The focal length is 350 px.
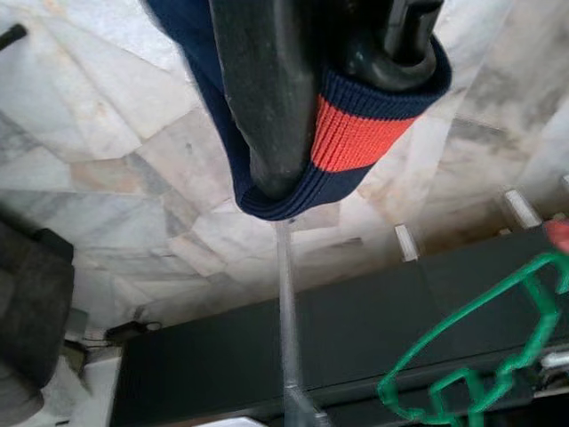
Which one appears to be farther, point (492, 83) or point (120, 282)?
point (120, 282)

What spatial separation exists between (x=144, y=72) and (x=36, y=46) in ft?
0.716

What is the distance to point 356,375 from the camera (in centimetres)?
93.6

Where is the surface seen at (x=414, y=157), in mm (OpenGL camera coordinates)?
(381, 170, -1034)

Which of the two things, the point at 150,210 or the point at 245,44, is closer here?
the point at 245,44

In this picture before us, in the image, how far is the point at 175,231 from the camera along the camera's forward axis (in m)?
1.187

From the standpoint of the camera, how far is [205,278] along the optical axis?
55.08 inches

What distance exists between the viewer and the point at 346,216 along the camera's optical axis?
119.6cm

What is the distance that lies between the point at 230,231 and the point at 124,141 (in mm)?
444

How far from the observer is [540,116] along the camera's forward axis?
96.9 centimetres

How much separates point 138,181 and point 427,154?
84.1 cm

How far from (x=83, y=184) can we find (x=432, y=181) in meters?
1.051

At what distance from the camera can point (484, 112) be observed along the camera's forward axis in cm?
94.6

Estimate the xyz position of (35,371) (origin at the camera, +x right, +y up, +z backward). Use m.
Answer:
(-0.649, -0.405, -0.908)

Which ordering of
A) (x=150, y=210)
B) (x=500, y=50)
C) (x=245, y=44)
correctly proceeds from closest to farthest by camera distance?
(x=245, y=44) → (x=500, y=50) → (x=150, y=210)

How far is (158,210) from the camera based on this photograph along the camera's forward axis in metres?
1.109

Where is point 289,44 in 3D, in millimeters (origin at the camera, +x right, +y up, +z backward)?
(1, 41, -84)

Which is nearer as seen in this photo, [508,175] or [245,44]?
[245,44]

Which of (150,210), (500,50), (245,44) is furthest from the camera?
(150,210)

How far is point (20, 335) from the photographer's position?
2.961 feet

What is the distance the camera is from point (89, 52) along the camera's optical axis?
0.766 meters

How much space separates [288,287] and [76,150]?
0.729 metres

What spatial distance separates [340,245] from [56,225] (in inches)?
37.64
